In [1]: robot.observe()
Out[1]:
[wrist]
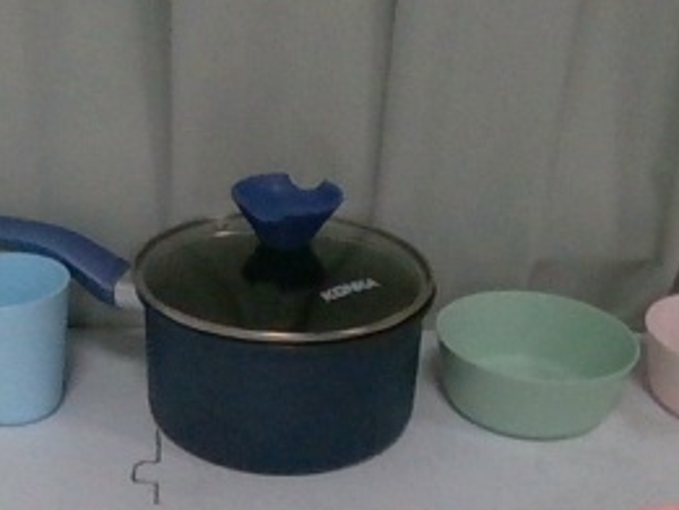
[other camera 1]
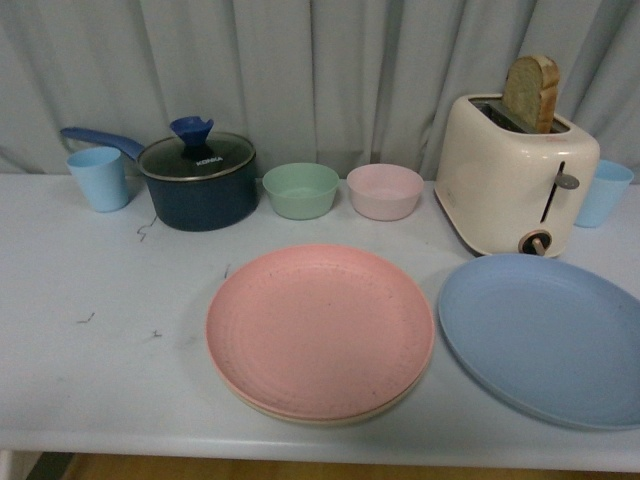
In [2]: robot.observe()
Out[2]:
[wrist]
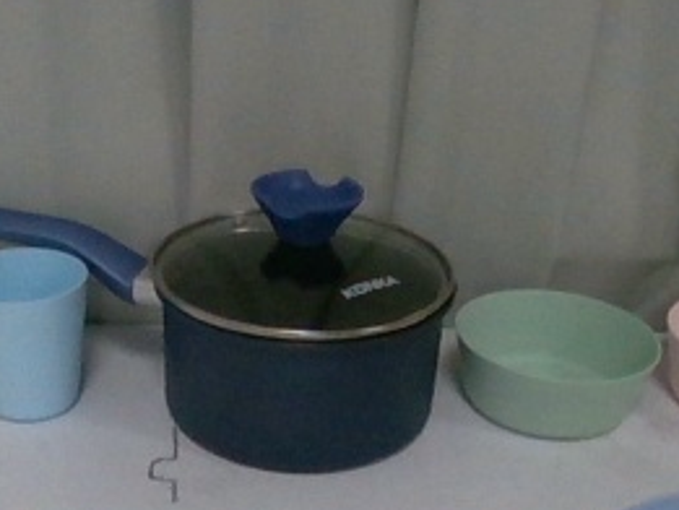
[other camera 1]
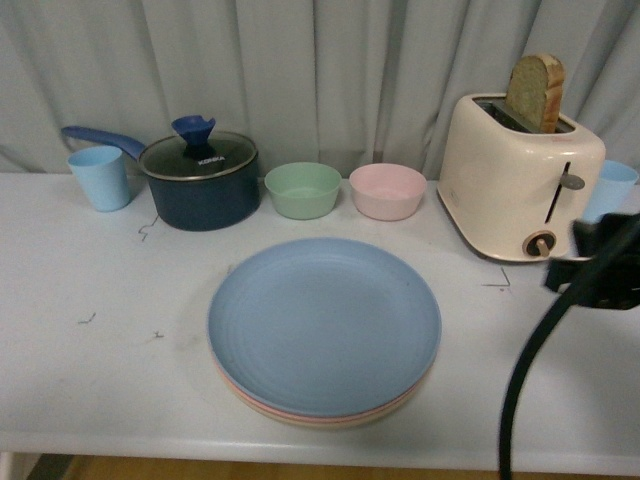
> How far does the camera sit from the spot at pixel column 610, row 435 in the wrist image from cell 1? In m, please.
About 0.629 meters.
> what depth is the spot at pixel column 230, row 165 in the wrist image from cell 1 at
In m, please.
About 0.644 meters.
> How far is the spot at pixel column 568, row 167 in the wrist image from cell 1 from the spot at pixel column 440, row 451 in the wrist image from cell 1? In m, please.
About 0.202 meters.
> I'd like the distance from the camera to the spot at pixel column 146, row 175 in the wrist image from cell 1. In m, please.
About 0.646 meters.
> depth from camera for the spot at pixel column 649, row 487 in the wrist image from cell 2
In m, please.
About 0.576 meters.
